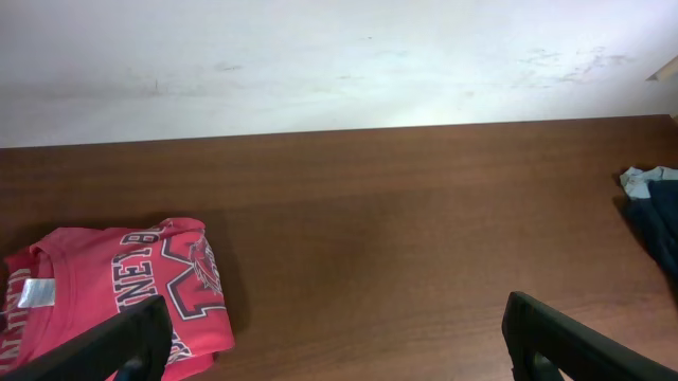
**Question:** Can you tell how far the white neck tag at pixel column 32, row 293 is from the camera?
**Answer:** 38.8 centimeters

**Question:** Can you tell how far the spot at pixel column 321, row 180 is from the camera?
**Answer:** 64.8 centimeters

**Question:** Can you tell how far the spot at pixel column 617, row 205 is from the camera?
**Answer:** 73.2 centimeters

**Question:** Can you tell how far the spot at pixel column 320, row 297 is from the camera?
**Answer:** 54.9 centimeters

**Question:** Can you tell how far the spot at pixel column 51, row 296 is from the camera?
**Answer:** 39.5 centimeters

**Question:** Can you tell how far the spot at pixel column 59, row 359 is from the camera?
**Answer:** 6.1 centimeters

